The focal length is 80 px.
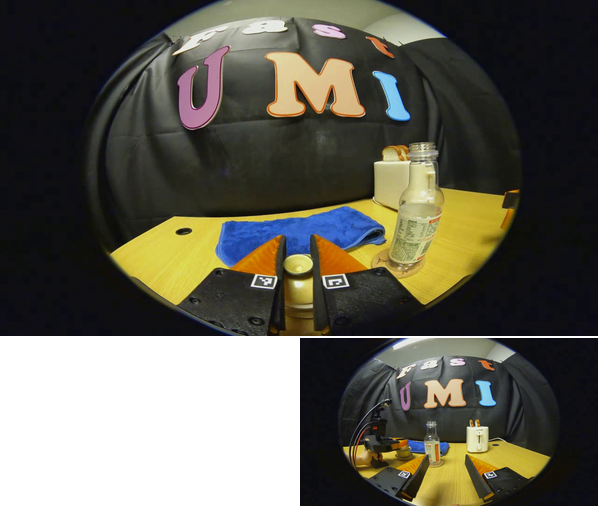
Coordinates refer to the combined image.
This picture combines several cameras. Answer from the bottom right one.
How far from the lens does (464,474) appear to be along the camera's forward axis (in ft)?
0.68

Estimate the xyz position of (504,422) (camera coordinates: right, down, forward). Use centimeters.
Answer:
(53.1, -1.8, 57.2)

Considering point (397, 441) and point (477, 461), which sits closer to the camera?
point (477, 461)

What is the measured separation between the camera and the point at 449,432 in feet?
2.16

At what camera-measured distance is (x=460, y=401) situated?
616 mm

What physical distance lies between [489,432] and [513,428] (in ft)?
0.97

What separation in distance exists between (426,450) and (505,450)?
480 mm

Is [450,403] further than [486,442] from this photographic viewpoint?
Yes

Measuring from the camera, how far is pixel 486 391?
584mm

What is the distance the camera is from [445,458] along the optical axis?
1.164ft

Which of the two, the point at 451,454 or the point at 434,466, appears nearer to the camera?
the point at 434,466

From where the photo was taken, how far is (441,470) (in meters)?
0.24

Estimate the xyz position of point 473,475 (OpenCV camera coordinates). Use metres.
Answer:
(0.036, 0.088, 0.081)

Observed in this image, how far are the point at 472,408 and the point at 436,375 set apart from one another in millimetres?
561

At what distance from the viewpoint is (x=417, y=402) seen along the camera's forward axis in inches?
25.88

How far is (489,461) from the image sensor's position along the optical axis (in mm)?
277

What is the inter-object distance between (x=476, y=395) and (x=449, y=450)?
568 millimetres
